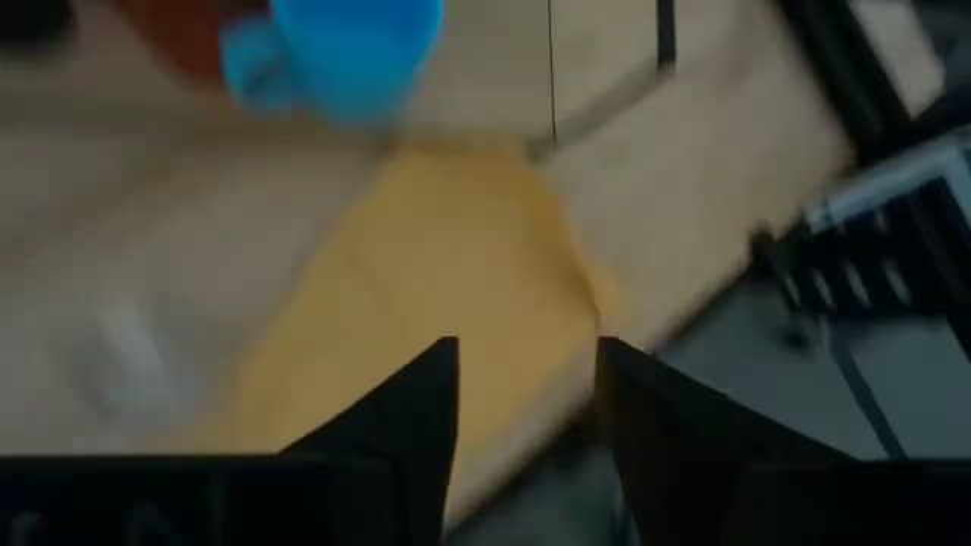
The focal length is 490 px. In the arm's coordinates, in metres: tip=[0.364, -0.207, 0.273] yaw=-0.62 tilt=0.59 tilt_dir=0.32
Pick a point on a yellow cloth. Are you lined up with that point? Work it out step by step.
Yellow cloth: pixel (449, 260)
Spot straight below the gripper: (372, 343)
Gap right in the image: about 0.057 m
Gap up in the image: about 0.063 m
Image right, in the arm's axes = (cos(yaw), sin(yaw)) = (cos(-0.62), sin(-0.62)) = (0.814, -0.581)
Image up, in the arm's axes = (-sin(yaw), cos(yaw)) = (0.581, 0.814)
Move = gap right * image right + gap up * image up = 0.057 * (0.814, -0.581) + 0.063 * (0.581, 0.814) = (0.083, 0.018) m
New position = tip + move = (0.364, -0.207) + (0.083, 0.018) = (0.447, -0.189) m
Length of the move = sqrt(0.083^2 + 0.018^2) = 0.085 m
Lined up (within 0.02 m)? 0.085 >= 0.02, so no
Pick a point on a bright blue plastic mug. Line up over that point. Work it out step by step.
Bright blue plastic mug: pixel (331, 55)
Spot straight below the gripper: (372, 343)
Gap right in the image: about -0.039 m
Gap up in the image: about 0.144 m
Image right, in the arm's axes = (cos(yaw), sin(yaw)) = (cos(-0.62), sin(-0.62)) = (0.814, -0.581)
Image up, in the arm's axes = (-sin(yaw), cos(yaw)) = (0.581, 0.814)
Move = gap right * image right + gap up * image up = -0.039 * (0.814, -0.581) + 0.144 * (0.581, 0.814) = (0.052, 0.140) m
New position = tip + move = (0.364, -0.207) + (0.052, 0.140) = (0.416, -0.067) m
Length of the move = sqrt(0.052^2 + 0.140^2) = 0.149 m
Lined up before the move (within 0.02 m)? 0.149 >= 0.02, so no
